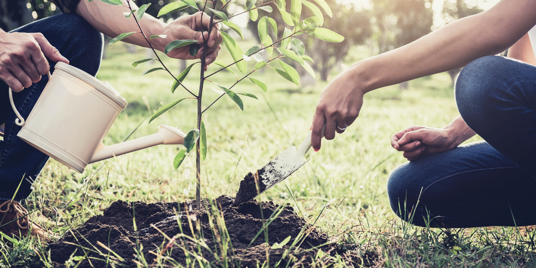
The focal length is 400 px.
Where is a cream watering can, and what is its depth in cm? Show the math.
Location: (81, 120)
Edges: (12, 104), (183, 142)
Span in pixels = sqrt((183 - 12)**2 + (142 - 104)**2) = 175 px
True span ~ 32.0 cm
Distance from the camera = focal length * true span / span in pixels = 400 * 32.0 / 175 = 73.1 cm
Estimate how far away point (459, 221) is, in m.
0.91
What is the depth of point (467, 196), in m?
0.90
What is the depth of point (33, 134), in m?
0.73
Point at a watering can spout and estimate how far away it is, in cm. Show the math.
Location: (139, 143)
Edges: (89, 160), (184, 133)
Span in pixels = sqrt((184 - 89)**2 + (160 - 133)**2) = 99 px
True span ~ 19.1 cm
Distance from the camera = focal length * true span / span in pixels = 400 * 19.1 / 99 = 77.2 cm
